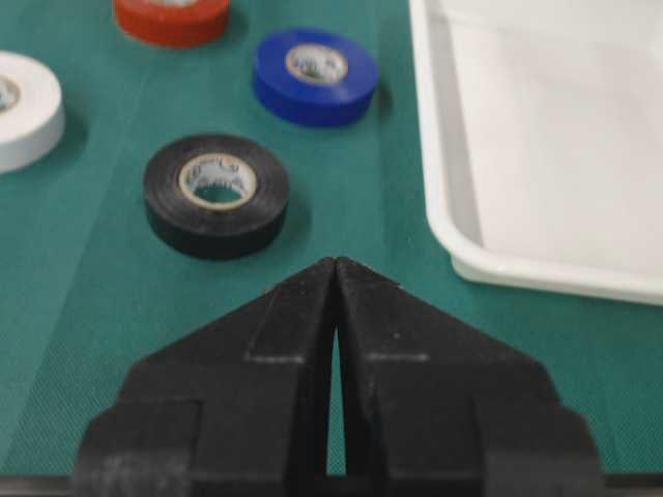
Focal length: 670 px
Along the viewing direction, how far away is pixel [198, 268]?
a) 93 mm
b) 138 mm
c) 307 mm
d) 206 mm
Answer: c
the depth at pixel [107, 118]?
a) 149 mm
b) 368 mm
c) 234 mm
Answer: b
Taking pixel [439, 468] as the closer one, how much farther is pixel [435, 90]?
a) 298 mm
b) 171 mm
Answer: a
